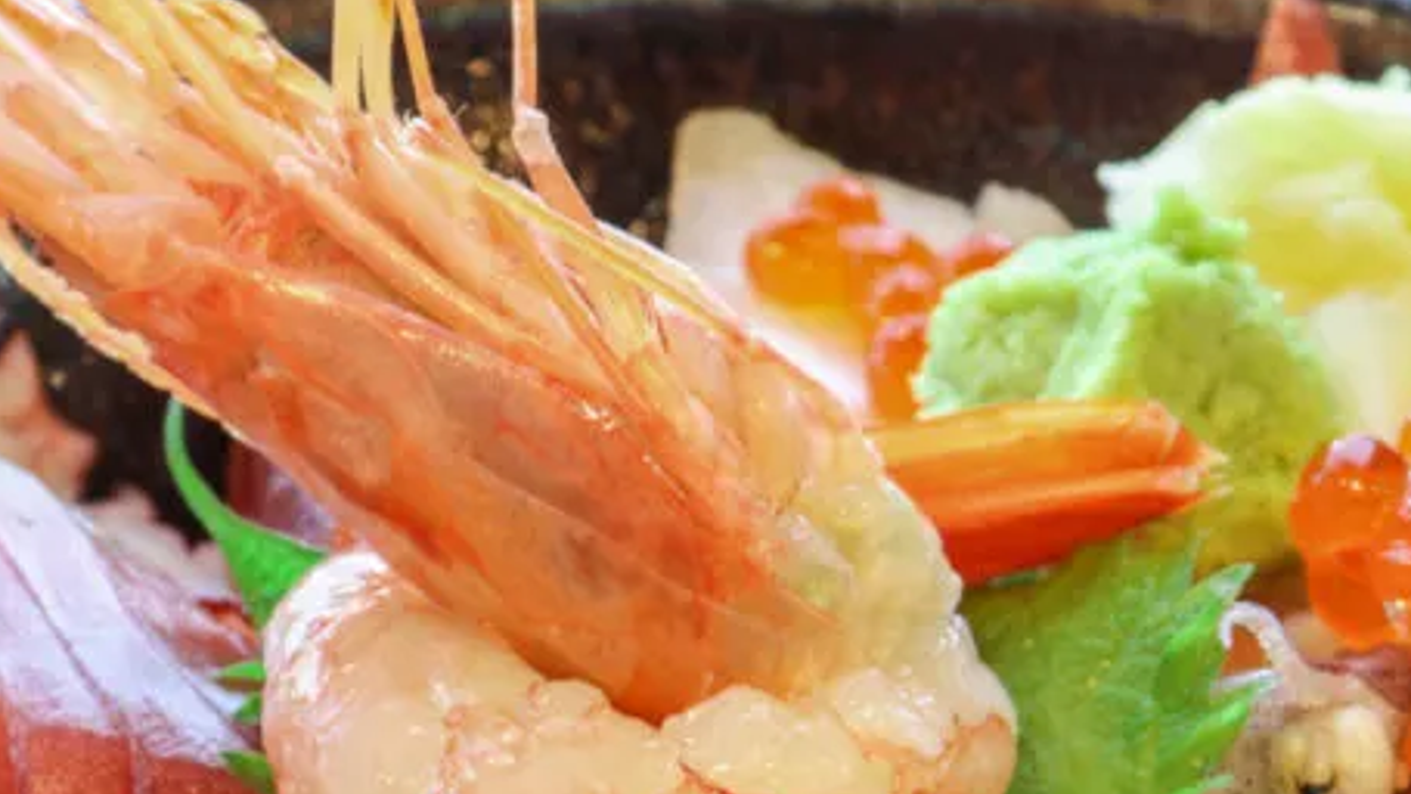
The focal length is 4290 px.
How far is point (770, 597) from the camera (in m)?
0.212
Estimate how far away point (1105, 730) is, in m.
0.228
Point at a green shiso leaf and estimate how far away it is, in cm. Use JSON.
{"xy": [1086, 773], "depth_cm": 22.7}
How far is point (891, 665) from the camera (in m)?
0.215
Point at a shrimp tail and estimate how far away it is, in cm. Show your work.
Pixel: (1043, 476)
Edges: (897, 485), (1214, 463)
Size in the image = sqrt((1214 - 897)**2 + (485 - 463)**2) = 318 px
Physical size ~ 1.7 cm
Depth = focal length * physical size / size in the image = 4290 * 1.7 / 318 = 22.9 cm
